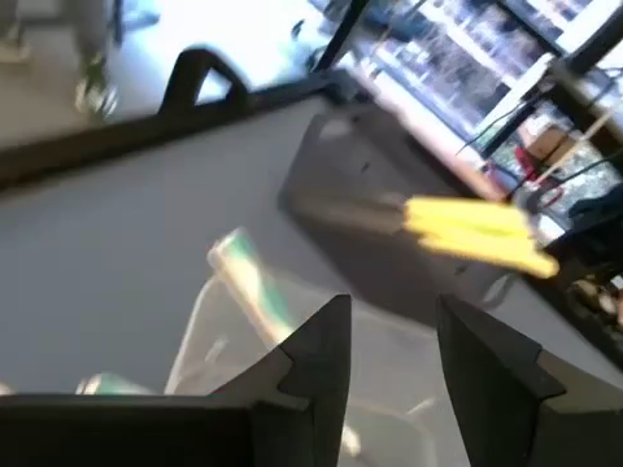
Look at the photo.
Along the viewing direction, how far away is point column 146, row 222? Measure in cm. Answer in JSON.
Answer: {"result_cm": 28.0}
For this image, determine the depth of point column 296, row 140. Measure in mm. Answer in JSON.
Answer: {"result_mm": 422}
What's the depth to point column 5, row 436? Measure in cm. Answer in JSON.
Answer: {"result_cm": 3.9}
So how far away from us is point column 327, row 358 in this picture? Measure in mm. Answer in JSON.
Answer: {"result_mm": 70}
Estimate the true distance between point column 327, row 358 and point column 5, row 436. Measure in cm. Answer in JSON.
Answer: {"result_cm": 4.3}
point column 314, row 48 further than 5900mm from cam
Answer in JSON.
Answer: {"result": false}
